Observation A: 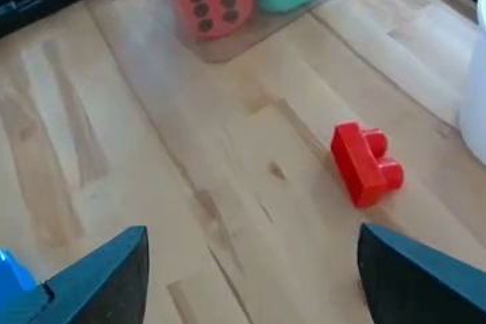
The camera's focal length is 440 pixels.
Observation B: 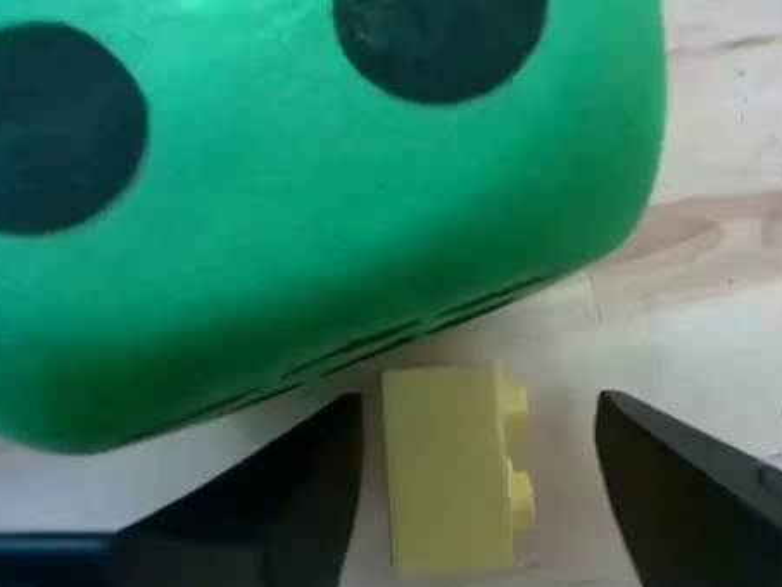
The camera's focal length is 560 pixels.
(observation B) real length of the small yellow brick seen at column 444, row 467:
1.3 in.
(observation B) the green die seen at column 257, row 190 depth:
1.6 in.
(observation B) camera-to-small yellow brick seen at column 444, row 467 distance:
3.5 in.
